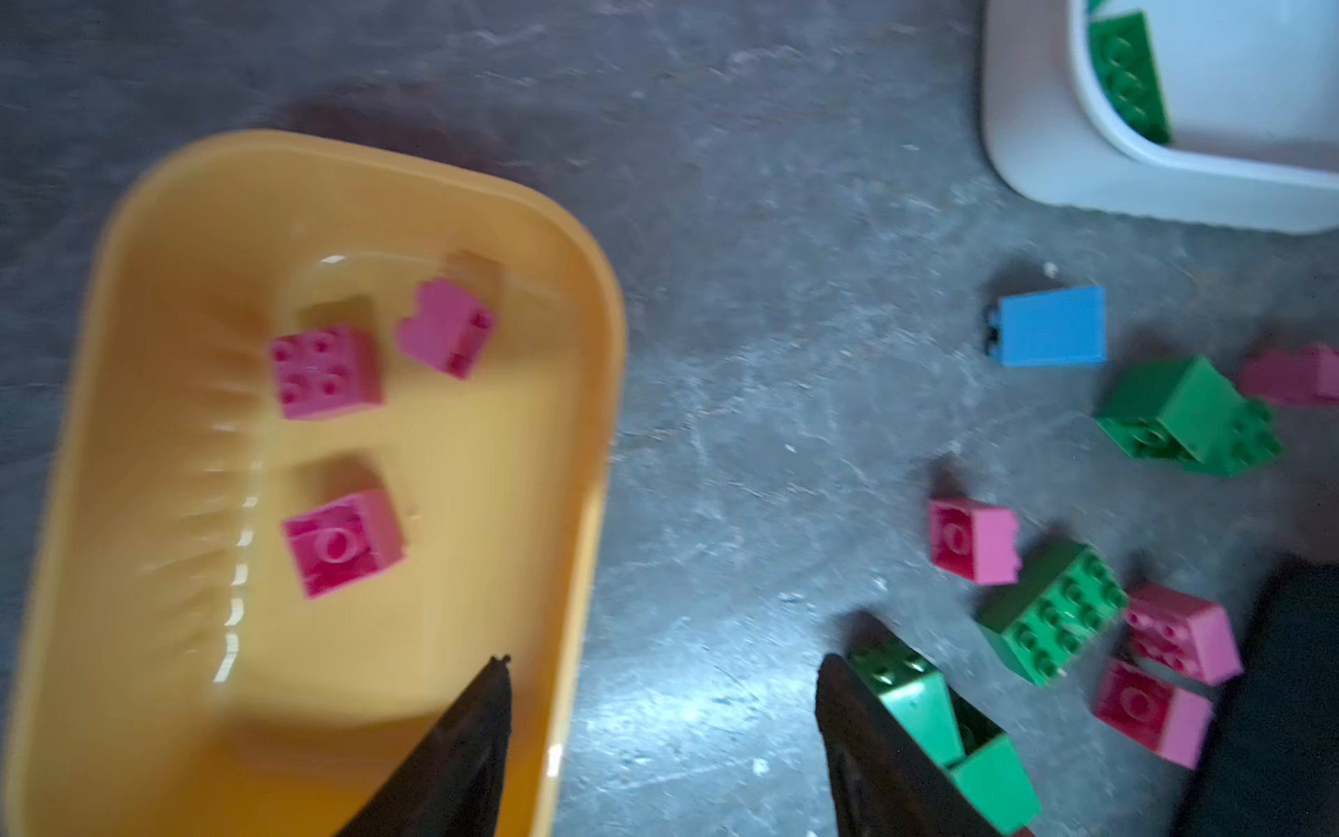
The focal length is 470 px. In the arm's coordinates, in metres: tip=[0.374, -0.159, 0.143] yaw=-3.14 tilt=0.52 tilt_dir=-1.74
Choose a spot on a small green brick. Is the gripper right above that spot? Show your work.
Small green brick: pixel (1043, 617)
Spot straight below the gripper: (632, 541)
Offset right in the picture ≈ 0.201 m
Offset up in the picture ≈ -0.036 m
Picture right, in the arm's axes = (cos(yaw), sin(yaw)) = (cos(-3.14), sin(-3.14)) = (-1.000, -0.002)
Picture up, in the arm's axes = (-sin(yaw), cos(yaw)) = (0.002, -1.000)
Move = offset right × picture right + offset up × picture up = 0.201 × (-1.000, -0.002) + (-0.036) × (0.002, -1.000) = (-0.201, 0.036) m
Target = tip + move = (0.374, -0.159) + (-0.201, 0.036) = (0.173, -0.123) m
Distance to move = √((-0.201)² + 0.036²) = 0.204 m
Lined up (within 0.02 m)? 0.204 ≥ 0.02, so no
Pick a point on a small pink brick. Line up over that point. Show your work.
Small pink brick: pixel (443, 335)
Spot straight below the gripper: (632, 541)
Offset right in the picture ≈ -0.076 m
Offset up in the picture ≈ 0.085 m
Picture right, in the arm's axes = (cos(yaw), sin(yaw)) = (cos(-3.14), sin(-3.14)) = (-1.000, -0.002)
Picture up, in the arm's axes = (-sin(yaw), cos(yaw)) = (0.002, -1.000)
Move = offset right × picture right + offset up × picture up = -0.076 × (-1.000, -0.002) + 0.085 × (0.002, -1.000) = (0.076, -0.085) m
Target = tip + move = (0.374, -0.159) + (0.076, -0.085) = (0.450, -0.244) m
Distance to move = √(0.076² + (-0.085)²) = 0.114 m
Already lined up (within 0.02 m)? 0.114 ≥ 0.02, so no
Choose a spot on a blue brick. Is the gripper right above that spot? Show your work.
Blue brick: pixel (1048, 326)
Spot straight below the gripper: (632, 541)
Offset right in the picture ≈ 0.200 m
Offset up in the picture ≈ 0.097 m
Picture right, in the arm's axes = (cos(yaw), sin(yaw)) = (cos(-3.14), sin(-3.14)) = (-1.000, -0.002)
Picture up, in the arm's axes = (-sin(yaw), cos(yaw)) = (0.002, -1.000)
Move = offset right × picture right + offset up × picture up = 0.200 × (-1.000, -0.002) + 0.097 × (0.002, -1.000) = (-0.200, -0.097) m
Target = tip + move = (0.374, -0.159) + (-0.200, -0.097) = (0.174, -0.256) m
Distance to move = √((-0.200)² + (-0.097)²) = 0.222 m
Lined up (within 0.02 m)? 0.222 ≥ 0.02, so no
